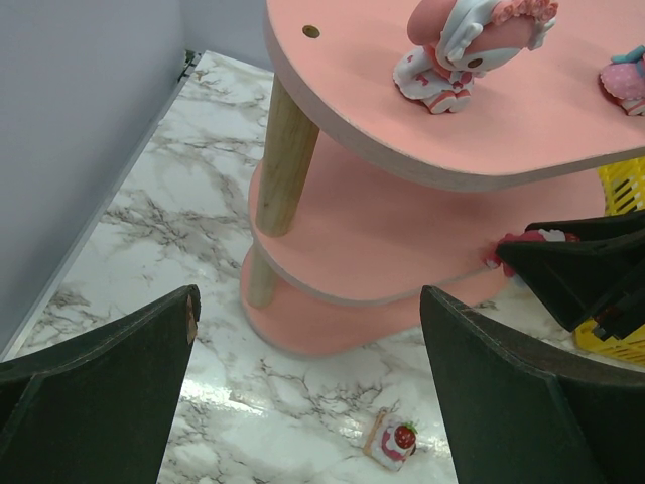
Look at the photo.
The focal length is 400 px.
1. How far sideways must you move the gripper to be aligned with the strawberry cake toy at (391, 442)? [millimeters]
73 mm to the right
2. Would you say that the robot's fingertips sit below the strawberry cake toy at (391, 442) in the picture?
no
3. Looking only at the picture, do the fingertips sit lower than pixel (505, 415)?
no
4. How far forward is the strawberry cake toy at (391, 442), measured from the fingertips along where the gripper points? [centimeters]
~2 cm
